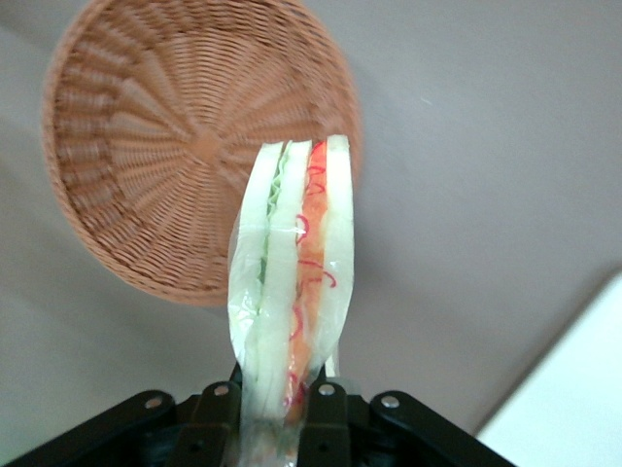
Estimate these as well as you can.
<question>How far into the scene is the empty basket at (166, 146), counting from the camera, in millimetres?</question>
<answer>377 millimetres</answer>
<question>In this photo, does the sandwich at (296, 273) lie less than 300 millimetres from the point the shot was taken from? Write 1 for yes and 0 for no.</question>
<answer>1</answer>
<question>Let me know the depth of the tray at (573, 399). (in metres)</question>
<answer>0.382 metres</answer>
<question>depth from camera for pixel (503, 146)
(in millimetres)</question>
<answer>351 millimetres</answer>
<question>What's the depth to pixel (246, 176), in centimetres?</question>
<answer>37.1 centimetres</answer>
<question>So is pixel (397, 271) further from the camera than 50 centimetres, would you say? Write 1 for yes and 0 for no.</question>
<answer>0</answer>
